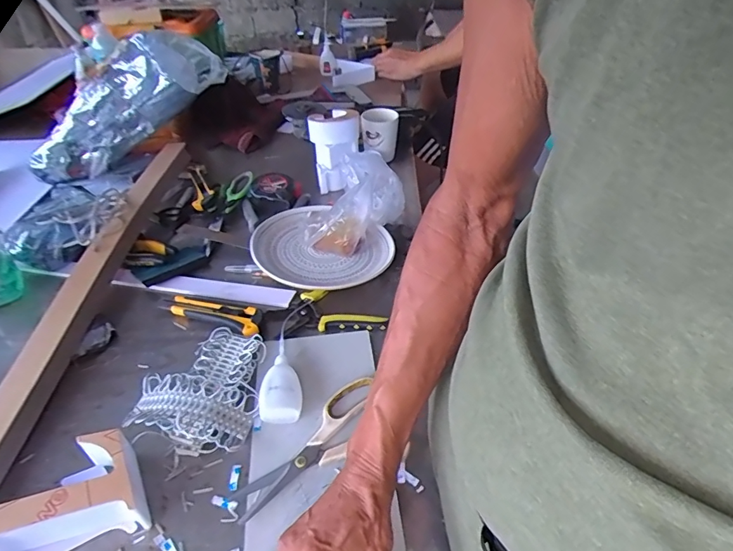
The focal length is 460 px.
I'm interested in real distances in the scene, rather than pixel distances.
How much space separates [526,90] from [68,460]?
539mm

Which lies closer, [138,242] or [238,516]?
[238,516]

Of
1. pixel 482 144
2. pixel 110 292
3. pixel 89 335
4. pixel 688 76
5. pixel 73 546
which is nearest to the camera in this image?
pixel 688 76

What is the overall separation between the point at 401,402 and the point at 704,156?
0.912 ft

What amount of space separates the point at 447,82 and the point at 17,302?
1326 millimetres

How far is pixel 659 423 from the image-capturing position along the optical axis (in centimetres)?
20.2

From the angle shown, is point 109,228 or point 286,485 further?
point 109,228

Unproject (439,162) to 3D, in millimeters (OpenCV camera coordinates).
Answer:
(211, -329, 1336)

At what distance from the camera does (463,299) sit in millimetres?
399

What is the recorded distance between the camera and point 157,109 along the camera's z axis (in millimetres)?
866

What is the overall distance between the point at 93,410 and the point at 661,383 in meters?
0.545

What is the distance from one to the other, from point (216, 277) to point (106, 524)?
13.52 inches

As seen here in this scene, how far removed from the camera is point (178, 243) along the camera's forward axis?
2.400 ft

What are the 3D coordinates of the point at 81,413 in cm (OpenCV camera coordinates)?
(-31.6, 15.3, 51.0)

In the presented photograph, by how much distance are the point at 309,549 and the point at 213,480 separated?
6.72 inches

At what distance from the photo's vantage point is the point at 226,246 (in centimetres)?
73.0

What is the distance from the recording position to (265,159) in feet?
3.308

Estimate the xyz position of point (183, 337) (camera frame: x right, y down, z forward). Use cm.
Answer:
(-23.6, 8.0, 59.5)

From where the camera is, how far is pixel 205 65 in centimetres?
92.0

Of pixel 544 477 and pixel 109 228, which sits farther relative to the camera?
pixel 109 228

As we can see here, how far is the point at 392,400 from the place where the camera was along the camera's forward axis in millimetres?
377

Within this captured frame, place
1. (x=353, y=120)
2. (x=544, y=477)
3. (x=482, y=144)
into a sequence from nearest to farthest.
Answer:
(x=544, y=477), (x=482, y=144), (x=353, y=120)

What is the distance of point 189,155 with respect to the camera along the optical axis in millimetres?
929
